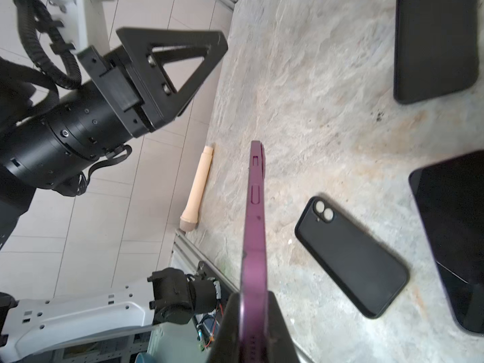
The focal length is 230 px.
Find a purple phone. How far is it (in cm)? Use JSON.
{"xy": [252, 323], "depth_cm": 6.6}
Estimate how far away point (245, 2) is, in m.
0.659
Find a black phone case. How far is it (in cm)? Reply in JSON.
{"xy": [367, 272], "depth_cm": 27.4}
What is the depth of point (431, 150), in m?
0.245
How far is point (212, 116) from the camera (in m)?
0.706
